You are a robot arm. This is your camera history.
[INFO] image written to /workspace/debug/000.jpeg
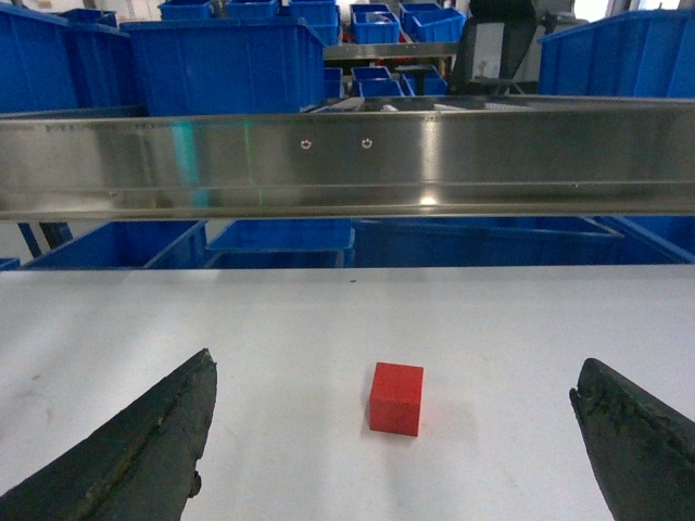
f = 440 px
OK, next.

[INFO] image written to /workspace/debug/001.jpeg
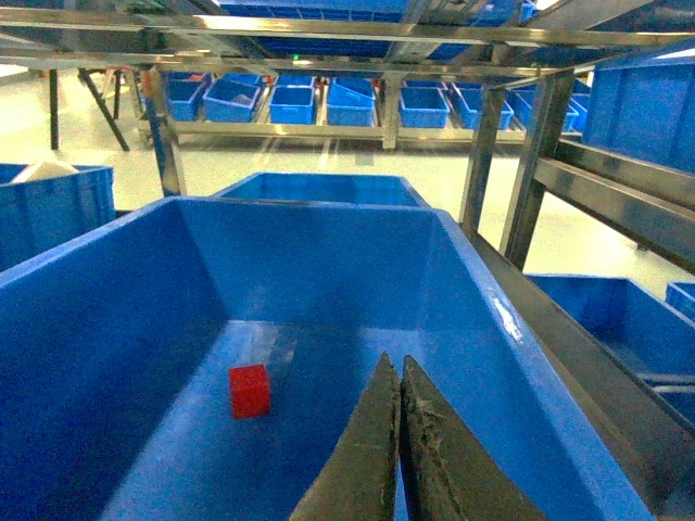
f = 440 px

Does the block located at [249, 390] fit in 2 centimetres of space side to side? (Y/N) N
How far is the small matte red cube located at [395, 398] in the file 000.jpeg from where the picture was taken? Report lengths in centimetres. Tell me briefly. About 30.1 centimetres from the camera.
